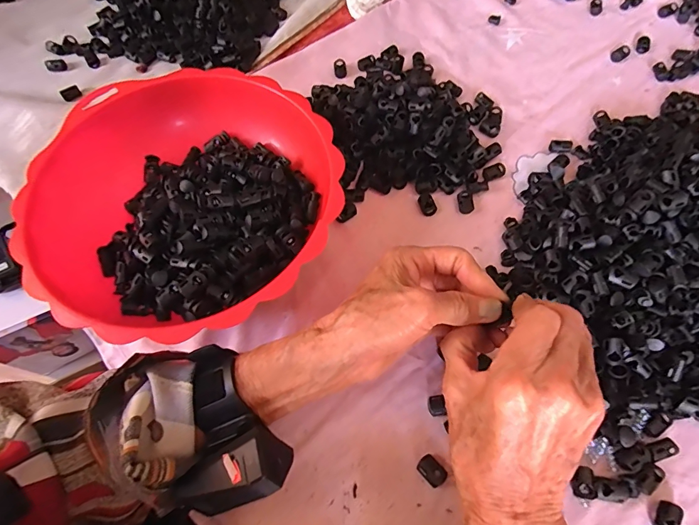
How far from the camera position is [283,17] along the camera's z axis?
0.508 meters

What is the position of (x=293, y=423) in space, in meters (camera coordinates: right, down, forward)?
(-0.041, 0.119, 0.300)

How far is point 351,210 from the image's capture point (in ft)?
1.222

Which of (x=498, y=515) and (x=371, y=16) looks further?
(x=371, y=16)

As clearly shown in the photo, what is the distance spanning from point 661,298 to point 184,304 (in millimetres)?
348

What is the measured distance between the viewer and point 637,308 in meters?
0.300

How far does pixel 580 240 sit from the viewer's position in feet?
1.079

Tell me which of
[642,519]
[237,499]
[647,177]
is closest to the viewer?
[237,499]

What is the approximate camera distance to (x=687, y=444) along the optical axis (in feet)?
0.937

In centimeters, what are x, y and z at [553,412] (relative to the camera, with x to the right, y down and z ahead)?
(9.8, 7.2, 19.4)

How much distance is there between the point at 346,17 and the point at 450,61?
0.150 meters

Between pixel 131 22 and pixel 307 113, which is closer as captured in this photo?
pixel 307 113

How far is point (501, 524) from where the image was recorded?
207 millimetres

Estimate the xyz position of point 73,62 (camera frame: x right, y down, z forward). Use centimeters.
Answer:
(-32.4, -23.4, 47.6)

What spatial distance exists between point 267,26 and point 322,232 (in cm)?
33.3

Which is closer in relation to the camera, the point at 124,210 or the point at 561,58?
the point at 124,210

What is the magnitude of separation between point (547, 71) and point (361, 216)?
0.933 ft

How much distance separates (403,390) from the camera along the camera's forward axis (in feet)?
1.012

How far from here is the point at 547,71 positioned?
46.0cm

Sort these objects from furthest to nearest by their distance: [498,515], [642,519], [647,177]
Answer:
1. [647,177]
2. [642,519]
3. [498,515]

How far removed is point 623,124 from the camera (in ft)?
1.314

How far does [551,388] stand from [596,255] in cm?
17.2

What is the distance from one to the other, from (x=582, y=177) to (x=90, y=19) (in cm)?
59.2
